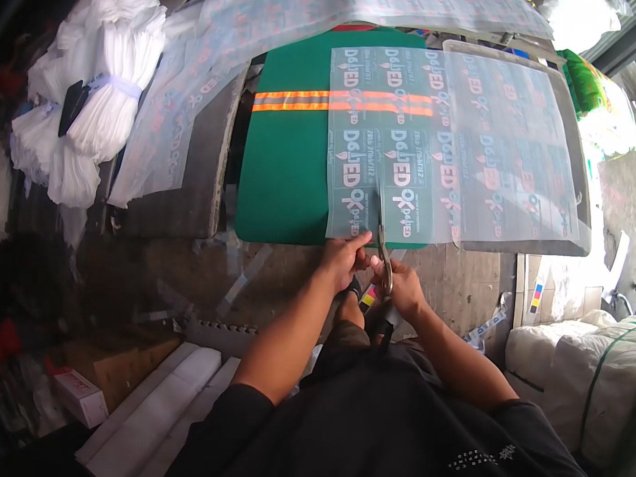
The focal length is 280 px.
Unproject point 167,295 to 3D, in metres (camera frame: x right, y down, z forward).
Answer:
(-0.955, 0.336, 1.508)

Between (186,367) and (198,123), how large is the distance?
1.190m

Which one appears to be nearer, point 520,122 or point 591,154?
point 520,122

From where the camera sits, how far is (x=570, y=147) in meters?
0.447

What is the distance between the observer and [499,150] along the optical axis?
485 millimetres

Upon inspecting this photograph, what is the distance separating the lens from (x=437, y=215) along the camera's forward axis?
0.502m

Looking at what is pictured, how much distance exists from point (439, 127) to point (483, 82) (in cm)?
19.6

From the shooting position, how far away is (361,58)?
1.825ft

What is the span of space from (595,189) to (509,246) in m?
1.858

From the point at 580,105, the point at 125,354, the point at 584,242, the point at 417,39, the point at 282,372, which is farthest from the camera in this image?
the point at 125,354

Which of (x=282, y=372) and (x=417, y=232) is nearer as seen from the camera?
(x=282, y=372)

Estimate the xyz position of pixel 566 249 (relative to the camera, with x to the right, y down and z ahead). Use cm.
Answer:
(56.9, 2.2, 44.6)

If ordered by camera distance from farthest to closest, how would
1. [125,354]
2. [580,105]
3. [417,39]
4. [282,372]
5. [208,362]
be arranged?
[208,362] > [125,354] > [580,105] > [417,39] > [282,372]

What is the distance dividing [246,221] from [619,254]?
258.6 centimetres

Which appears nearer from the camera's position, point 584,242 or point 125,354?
point 584,242

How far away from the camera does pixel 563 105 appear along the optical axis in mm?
450

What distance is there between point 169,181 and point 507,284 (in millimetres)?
1518

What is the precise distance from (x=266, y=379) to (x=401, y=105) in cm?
56.8

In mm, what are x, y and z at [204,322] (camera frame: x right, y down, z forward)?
(-667, 467, 1437)

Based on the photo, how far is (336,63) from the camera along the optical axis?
0.564 m

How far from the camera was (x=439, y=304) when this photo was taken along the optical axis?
1.261m

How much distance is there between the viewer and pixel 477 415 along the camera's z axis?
0.243 metres

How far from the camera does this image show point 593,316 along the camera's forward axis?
969 millimetres
